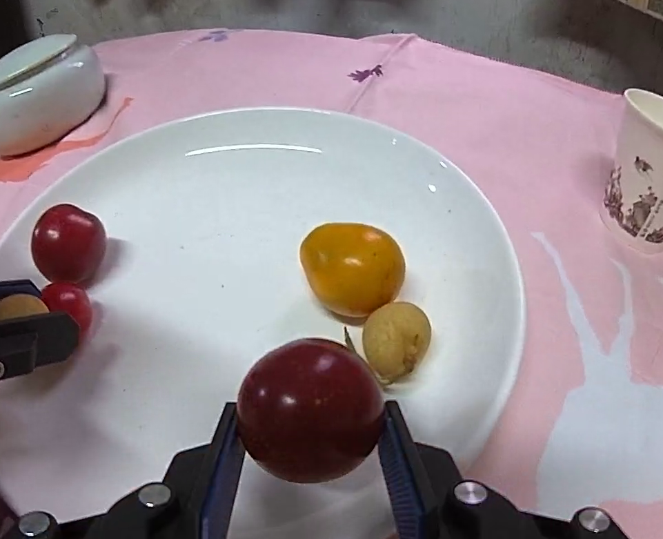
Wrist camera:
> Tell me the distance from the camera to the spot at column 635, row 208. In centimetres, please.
Around 20.1 centimetres
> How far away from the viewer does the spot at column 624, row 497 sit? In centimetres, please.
Around 12.0 centimetres
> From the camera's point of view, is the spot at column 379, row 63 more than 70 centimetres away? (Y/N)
N
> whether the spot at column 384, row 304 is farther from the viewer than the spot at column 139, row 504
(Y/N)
Y
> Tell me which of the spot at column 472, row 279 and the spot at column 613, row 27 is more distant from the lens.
The spot at column 613, row 27
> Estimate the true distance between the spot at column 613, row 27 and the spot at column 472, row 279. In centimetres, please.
Around 81.4 centimetres
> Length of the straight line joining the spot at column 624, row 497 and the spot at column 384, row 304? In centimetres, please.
Around 13.0 centimetres
